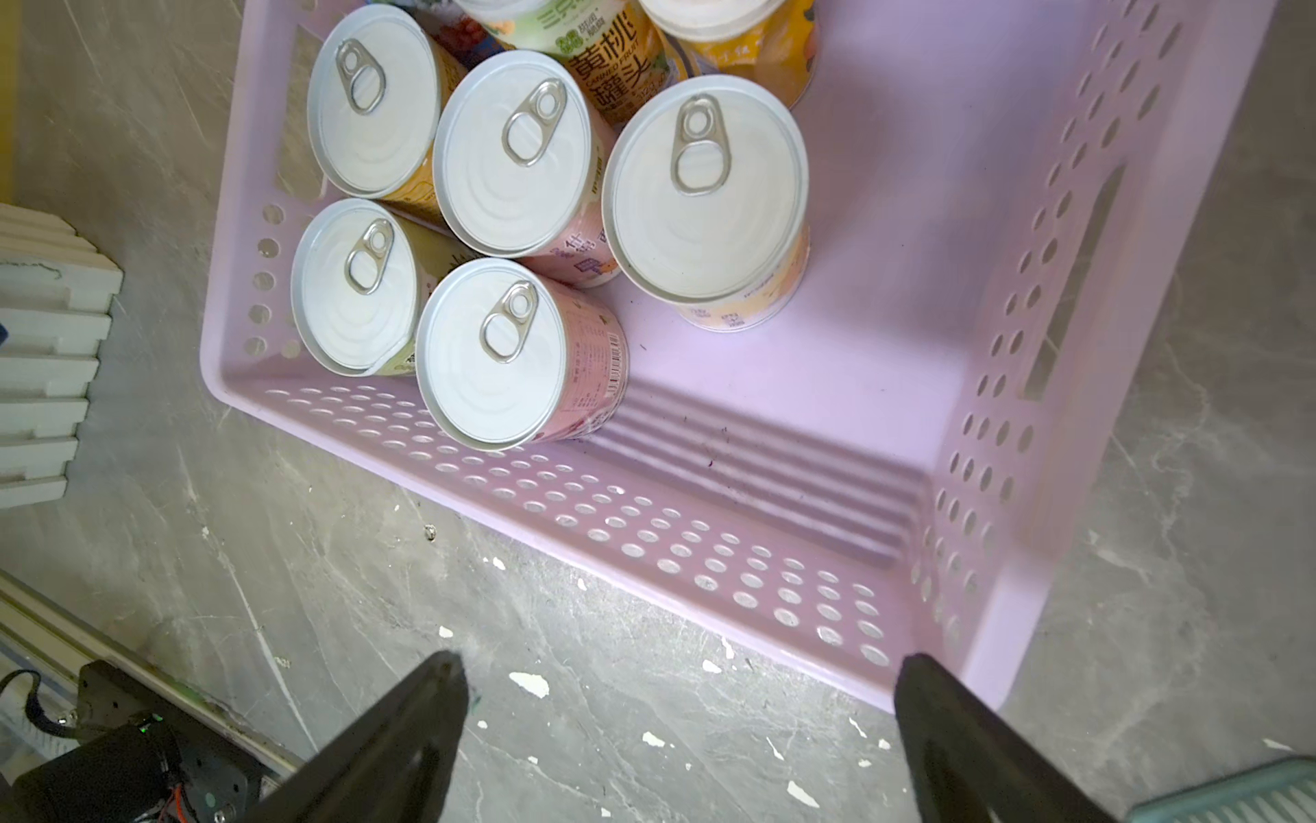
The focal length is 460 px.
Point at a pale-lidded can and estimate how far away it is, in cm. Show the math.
Pixel: (706, 181)
Opposite edges: (603, 203), (807, 203)
Size in pixels = 807 - 603 = 204 px
Real size ~ 7.5 cm
Depth = focal length * real size / size in pixels = 460 * 7.5 / 204 = 16.9 cm
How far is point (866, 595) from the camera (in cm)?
18.3
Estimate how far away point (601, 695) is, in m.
0.26
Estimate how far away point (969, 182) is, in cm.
19.5
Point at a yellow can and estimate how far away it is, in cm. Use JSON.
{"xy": [747, 38], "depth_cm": 16.0}
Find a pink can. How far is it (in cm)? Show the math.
Pixel: (523, 358)
Opposite edges: (479, 449), (556, 283)
Size in pixels = sqrt((556 - 479)**2 + (449 - 283)**2) = 183 px
Real size ~ 7.5 cm
Depth = focal length * real size / size in pixels = 460 * 7.5 / 183 = 18.9 cm
